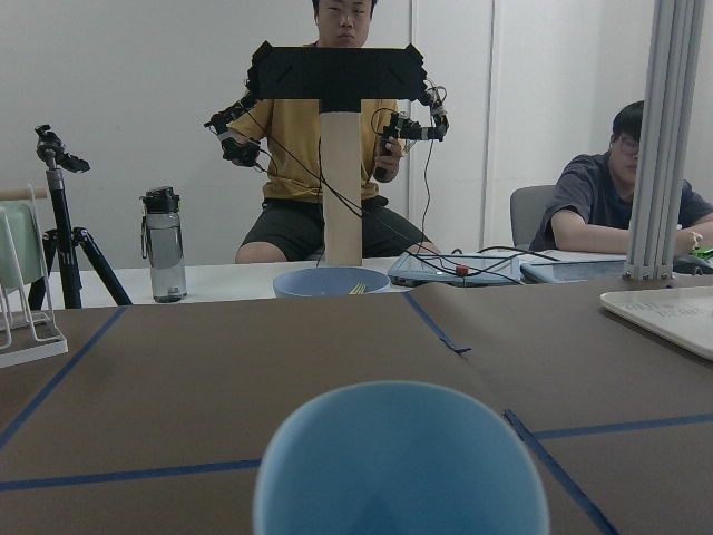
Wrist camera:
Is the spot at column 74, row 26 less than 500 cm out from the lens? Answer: Yes
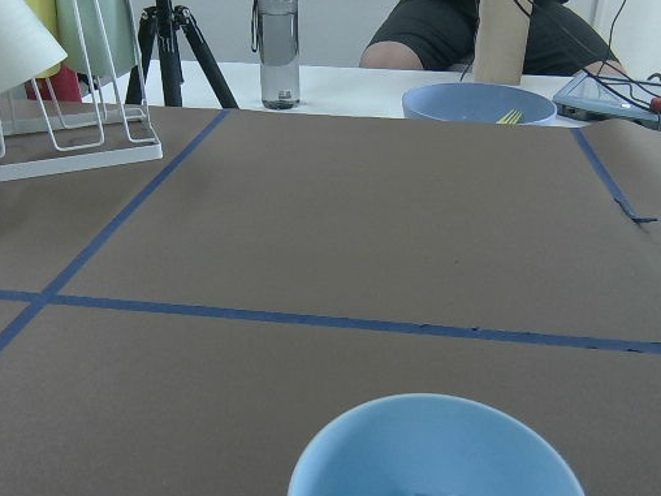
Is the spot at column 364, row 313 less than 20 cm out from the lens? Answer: No
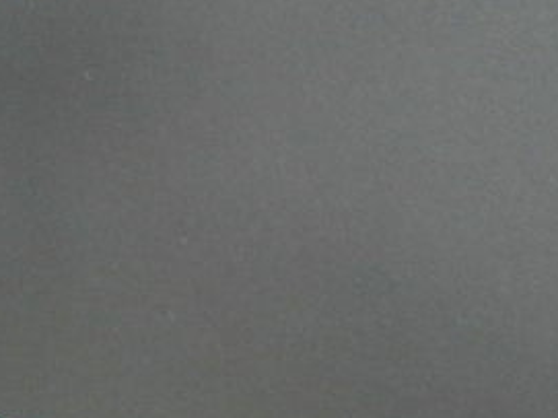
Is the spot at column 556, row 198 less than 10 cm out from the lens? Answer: No
